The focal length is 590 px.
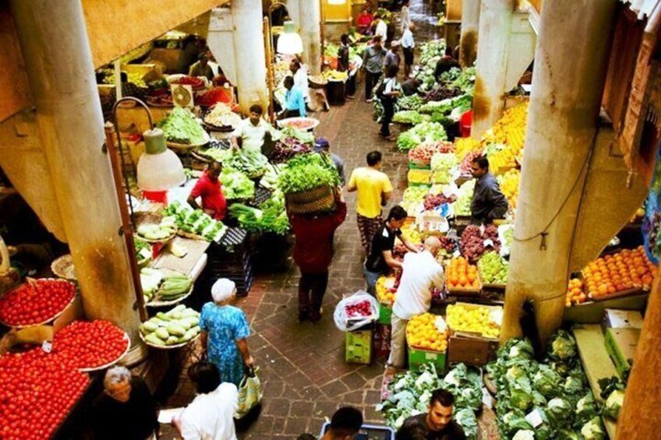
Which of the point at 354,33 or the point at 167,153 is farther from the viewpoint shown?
the point at 354,33

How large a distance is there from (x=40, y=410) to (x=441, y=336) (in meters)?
4.22

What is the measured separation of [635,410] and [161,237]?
243 inches

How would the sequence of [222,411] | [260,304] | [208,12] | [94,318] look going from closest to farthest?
1. [222,411]
2. [94,318]
3. [260,304]
4. [208,12]

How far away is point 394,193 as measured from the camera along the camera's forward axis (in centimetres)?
1212

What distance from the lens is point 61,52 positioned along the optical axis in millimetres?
5203

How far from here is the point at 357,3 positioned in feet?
84.6

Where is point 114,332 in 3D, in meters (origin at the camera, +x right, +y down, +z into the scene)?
(-2.31, 1.20, 6.32)

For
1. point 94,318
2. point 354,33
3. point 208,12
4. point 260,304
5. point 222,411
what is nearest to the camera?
point 222,411

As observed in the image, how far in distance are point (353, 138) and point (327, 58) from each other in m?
5.66

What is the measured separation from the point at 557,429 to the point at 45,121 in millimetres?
5595

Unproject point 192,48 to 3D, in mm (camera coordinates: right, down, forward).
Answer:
(-3601, -4463, 15406)

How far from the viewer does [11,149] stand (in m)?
5.64

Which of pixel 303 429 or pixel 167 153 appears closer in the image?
pixel 167 153

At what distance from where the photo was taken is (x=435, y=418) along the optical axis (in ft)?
15.7

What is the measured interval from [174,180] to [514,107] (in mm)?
8604

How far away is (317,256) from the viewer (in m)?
7.86

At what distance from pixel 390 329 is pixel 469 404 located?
1.50 metres

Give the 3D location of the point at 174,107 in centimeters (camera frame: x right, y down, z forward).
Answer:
(-302, -218, 1143)

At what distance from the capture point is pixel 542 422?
18.6ft

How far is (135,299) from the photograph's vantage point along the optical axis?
6.59 meters

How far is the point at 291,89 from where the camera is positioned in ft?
46.7

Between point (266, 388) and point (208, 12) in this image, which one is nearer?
point (266, 388)
